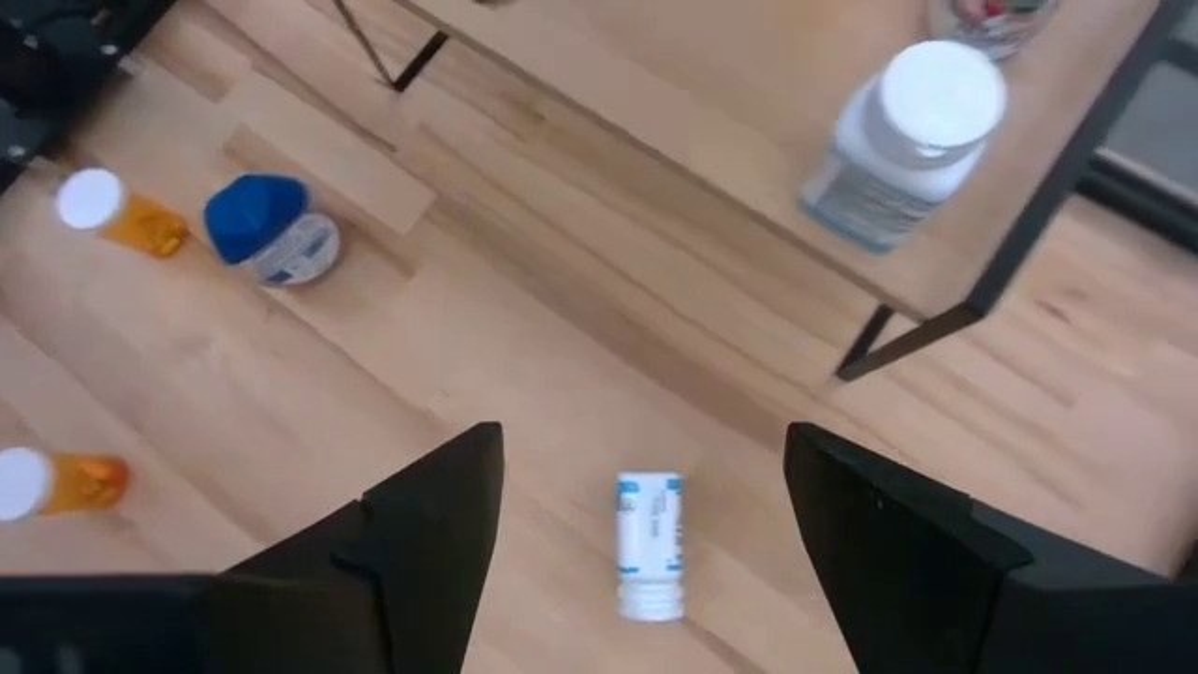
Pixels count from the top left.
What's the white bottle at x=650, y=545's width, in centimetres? around 3.6 cm
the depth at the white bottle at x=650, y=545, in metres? around 0.346 m
